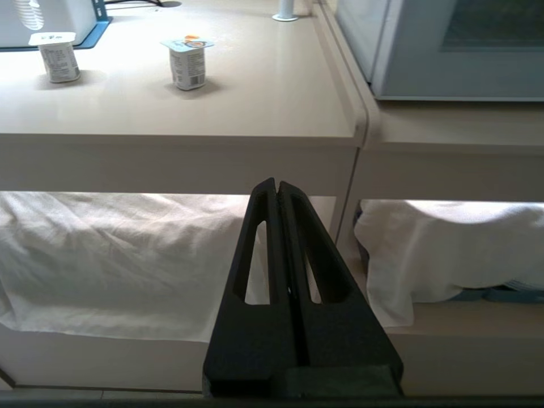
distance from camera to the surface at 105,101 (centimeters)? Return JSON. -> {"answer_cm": 51.4}
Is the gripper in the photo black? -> Yes, it's black.
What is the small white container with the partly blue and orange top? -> It looks like a small yogurt cup.
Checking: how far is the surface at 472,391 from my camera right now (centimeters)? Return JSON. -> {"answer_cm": 100.5}
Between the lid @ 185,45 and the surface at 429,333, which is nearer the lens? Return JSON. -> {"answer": "lid @ 185,45"}
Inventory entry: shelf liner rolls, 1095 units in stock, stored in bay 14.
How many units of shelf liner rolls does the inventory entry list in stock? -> The entry lists 1095 units in stock.
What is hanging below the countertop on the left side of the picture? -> It is a white cloth.
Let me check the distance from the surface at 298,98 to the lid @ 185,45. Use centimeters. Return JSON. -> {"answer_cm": 17.7}
